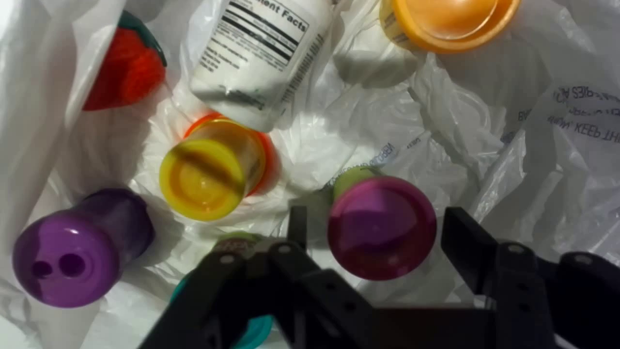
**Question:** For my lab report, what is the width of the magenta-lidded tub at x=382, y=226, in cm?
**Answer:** roughly 5.1 centimeters

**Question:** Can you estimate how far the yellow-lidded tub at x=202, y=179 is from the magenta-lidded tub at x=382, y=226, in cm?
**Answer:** roughly 8.5 centimeters

